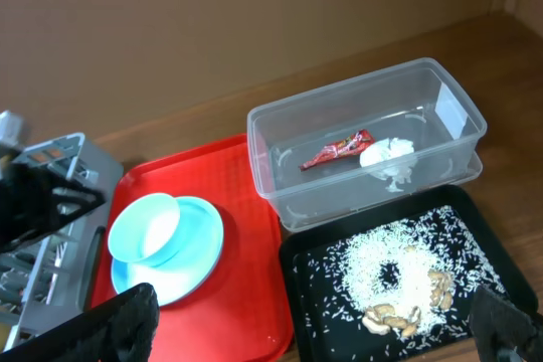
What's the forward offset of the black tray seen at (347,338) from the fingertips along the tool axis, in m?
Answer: 0.209
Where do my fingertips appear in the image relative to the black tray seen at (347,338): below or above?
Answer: above
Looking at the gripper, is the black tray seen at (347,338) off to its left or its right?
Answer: right
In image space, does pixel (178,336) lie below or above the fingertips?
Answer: below
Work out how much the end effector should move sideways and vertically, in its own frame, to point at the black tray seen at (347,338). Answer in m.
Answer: 0.040 to the right / 0.269 down
